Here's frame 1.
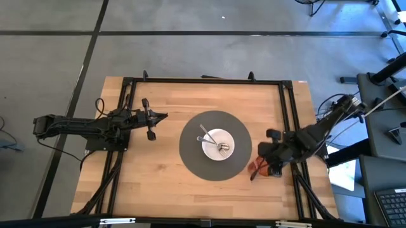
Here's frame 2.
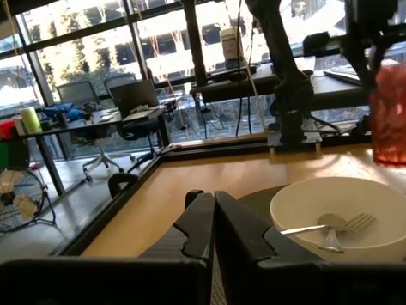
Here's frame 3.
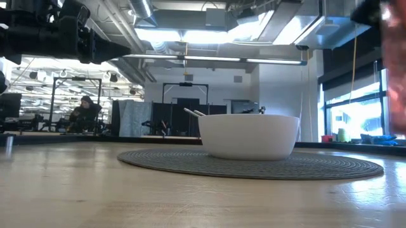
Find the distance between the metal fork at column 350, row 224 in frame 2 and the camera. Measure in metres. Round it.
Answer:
0.4 m
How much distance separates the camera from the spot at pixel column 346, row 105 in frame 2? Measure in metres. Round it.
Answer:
0.9 m
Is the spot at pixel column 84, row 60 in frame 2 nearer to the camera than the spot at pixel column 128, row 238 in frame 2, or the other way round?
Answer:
The spot at pixel column 128, row 238 in frame 2
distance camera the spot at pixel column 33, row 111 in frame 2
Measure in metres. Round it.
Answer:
2.9 m
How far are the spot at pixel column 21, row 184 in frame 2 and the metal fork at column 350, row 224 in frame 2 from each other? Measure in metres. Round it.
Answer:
3.5 m
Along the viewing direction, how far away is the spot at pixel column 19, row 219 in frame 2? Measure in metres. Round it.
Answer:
2.8 m
